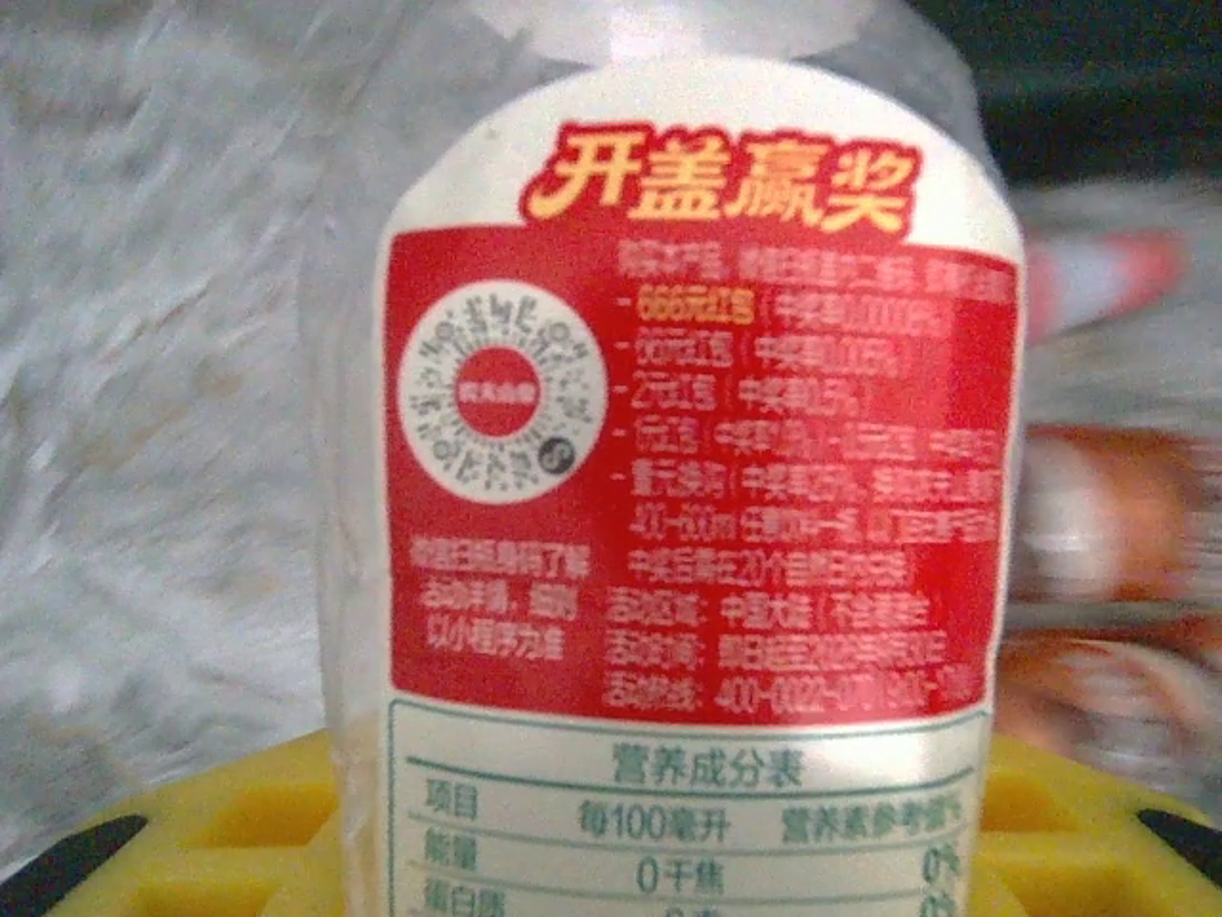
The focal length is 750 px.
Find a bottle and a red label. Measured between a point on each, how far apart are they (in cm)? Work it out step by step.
Bottle: pixel (663, 272), depth ~ 4.6 cm
Red label: pixel (697, 449), depth ~ 4.7 cm
Offset across the image ~ 1.1 cm
Depth offset = 4.7 - 4.6 = 0.1 cm
Straight-line distance = sqrt(offset across the image**2 + depth offset**2) = sqrt(1.1**2 + 0.1**2) = 1.1 cm
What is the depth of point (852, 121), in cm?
4.7
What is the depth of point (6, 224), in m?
0.262
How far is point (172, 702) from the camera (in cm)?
24.2
